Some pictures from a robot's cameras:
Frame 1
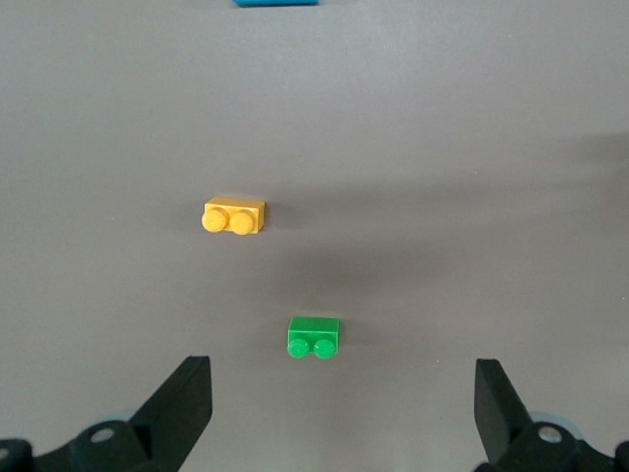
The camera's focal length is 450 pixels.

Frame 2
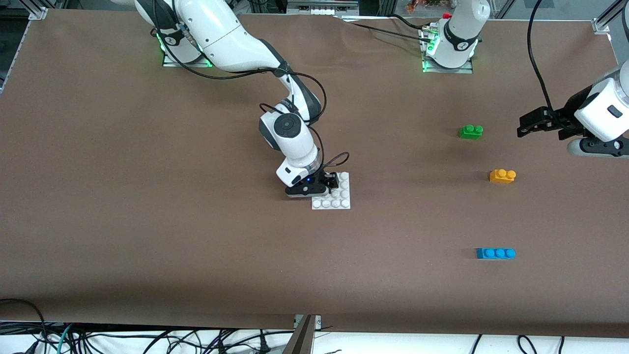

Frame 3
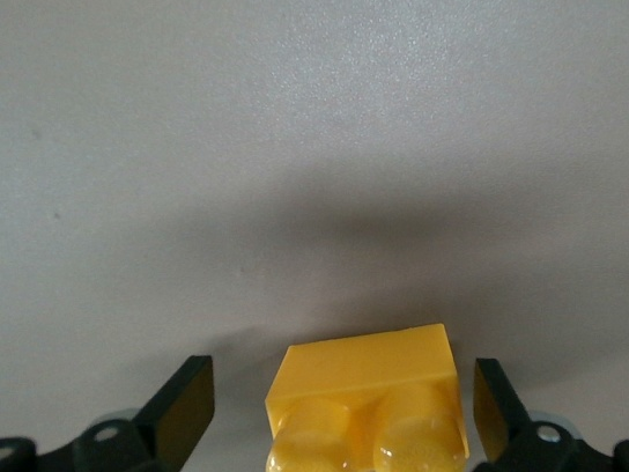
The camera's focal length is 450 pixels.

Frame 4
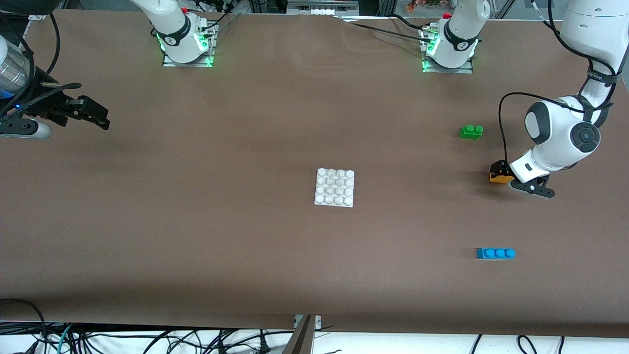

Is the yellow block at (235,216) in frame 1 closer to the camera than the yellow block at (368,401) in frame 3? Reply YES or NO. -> NO
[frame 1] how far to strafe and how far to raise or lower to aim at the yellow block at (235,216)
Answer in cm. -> Left: 14.9 centimeters and up: 1.1 centimeters
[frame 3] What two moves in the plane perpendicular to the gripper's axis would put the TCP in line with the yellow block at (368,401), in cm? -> Right: 0.9 centimeters and down: 0.0 centimeters
